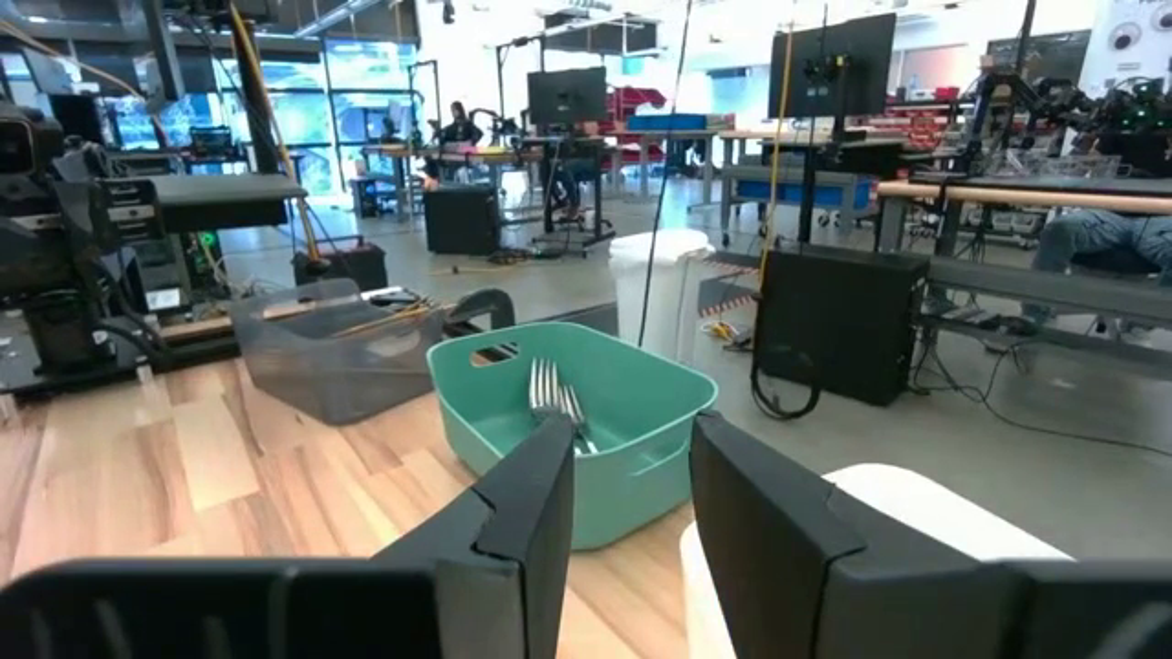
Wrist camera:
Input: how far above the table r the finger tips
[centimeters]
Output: About 19.4 cm.
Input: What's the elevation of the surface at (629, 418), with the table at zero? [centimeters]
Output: About 2.3 cm.
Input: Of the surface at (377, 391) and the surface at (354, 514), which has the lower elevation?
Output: The surface at (354, 514).
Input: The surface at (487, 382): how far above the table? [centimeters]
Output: About 4.4 cm.
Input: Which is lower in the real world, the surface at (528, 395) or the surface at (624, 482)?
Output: The surface at (528, 395).
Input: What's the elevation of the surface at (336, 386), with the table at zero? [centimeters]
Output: About 3.9 cm.
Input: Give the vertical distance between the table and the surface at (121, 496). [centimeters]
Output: About 0.0 cm.
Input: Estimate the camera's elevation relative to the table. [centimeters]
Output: About 24.9 cm.
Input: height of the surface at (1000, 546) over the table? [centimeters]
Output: About 7.7 cm.
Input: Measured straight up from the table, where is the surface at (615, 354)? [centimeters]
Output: About 6.8 cm.
